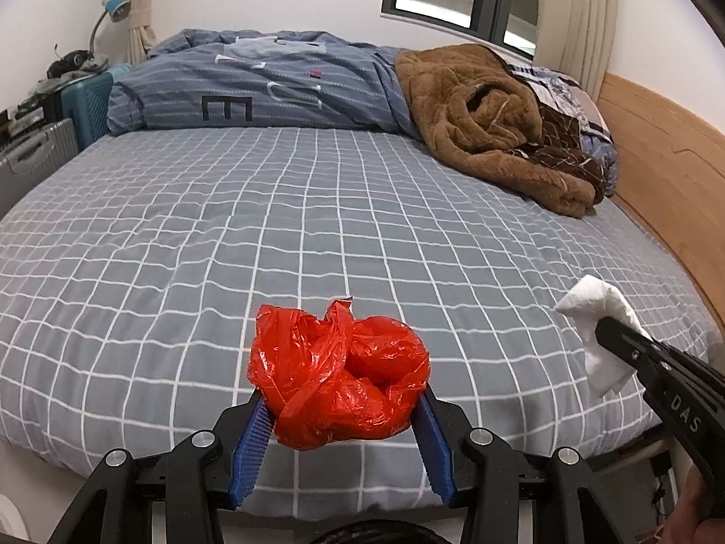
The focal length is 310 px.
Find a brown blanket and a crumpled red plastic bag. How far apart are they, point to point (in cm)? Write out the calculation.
Brown blanket: pixel (494, 123), depth: about 63.8 cm
Crumpled red plastic bag: pixel (338, 374), depth: about 9.3 cm
Offset across the image: about 65.0 cm
Depth offset = 63.8 - 9.3 = 54.5 cm
Distance = sqrt(offset across the image^2 + depth offset^2) = sqrt(65.0^2 + 54.5^2) = 84.8 cm
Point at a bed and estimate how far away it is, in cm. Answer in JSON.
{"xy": [293, 218], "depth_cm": 39.7}
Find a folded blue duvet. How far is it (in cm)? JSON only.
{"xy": [263, 88], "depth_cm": 68.0}
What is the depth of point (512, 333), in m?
0.292
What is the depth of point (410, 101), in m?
0.724
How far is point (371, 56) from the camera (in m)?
0.699
